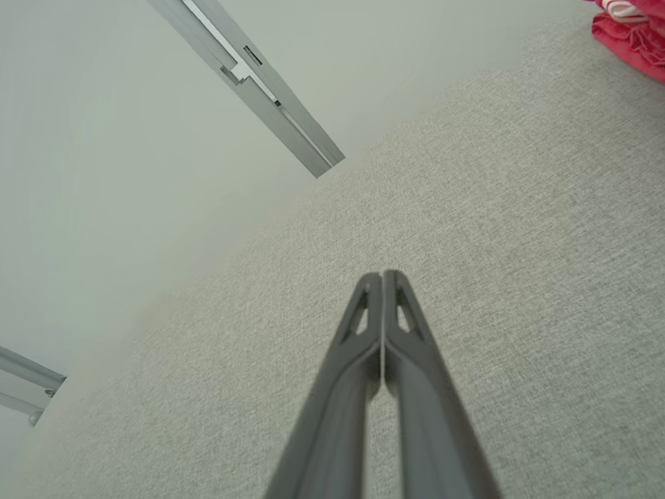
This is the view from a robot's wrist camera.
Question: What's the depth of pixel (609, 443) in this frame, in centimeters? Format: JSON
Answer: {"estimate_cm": 13}

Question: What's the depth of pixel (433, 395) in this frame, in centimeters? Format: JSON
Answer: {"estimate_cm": 7}

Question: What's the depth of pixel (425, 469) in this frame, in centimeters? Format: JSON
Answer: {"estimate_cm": 6}

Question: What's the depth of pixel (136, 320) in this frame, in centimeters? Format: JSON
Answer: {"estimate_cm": 55}

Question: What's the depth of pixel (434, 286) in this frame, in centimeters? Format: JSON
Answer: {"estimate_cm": 22}

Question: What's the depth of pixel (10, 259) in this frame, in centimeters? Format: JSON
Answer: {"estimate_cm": 92}

